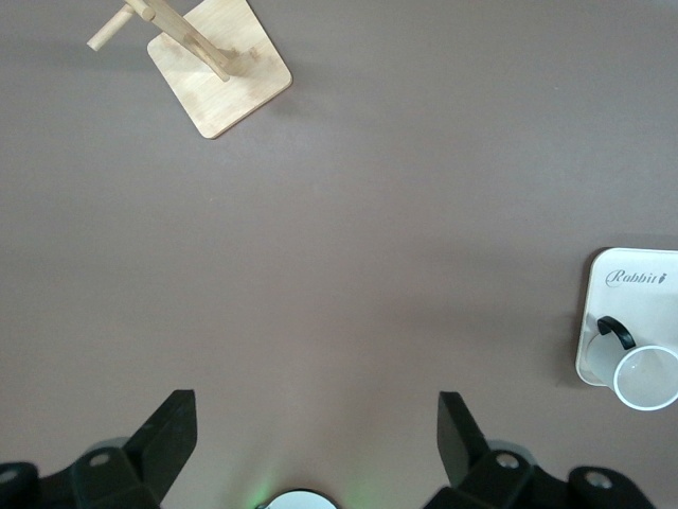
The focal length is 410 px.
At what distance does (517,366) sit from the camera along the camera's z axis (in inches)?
25.89

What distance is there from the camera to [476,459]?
11.2 cm

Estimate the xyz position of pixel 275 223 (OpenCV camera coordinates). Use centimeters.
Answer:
(-10.3, -5.5, 63.7)

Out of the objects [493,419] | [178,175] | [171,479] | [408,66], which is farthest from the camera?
[493,419]

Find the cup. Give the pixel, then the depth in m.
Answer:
(646, 375), 0.629 m

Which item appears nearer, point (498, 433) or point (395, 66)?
point (395, 66)

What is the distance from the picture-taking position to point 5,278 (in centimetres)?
67.8

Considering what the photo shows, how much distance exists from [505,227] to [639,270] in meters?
0.213

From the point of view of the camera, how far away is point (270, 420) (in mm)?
697

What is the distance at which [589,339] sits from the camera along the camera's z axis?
25.18 inches

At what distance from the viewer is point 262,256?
64.8cm

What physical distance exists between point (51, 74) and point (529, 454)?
0.971 meters

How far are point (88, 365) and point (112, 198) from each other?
0.291 meters

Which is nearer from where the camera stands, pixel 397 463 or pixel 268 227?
pixel 268 227

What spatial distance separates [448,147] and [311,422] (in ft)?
1.624

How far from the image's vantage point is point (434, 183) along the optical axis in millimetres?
615

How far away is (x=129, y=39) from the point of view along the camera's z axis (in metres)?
0.603

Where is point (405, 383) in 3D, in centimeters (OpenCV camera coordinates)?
(10.3, 20.3, 67.2)
